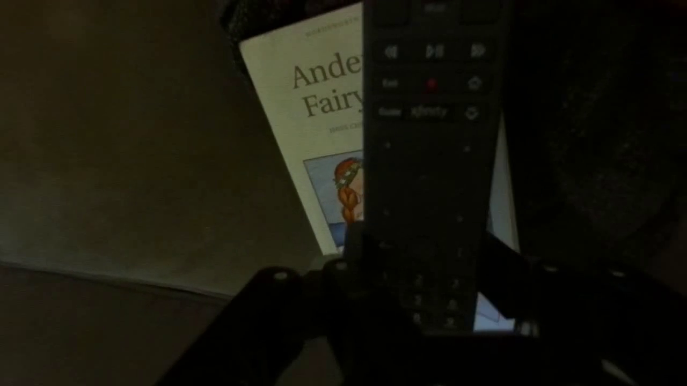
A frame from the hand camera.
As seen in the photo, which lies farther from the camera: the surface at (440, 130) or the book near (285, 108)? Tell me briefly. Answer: The book near (285, 108) is the more distant one.
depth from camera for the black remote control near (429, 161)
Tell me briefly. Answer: Roughly 12.9 cm from the viewpoint.
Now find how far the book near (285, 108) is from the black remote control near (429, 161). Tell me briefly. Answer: The distance is about 11.8 cm.
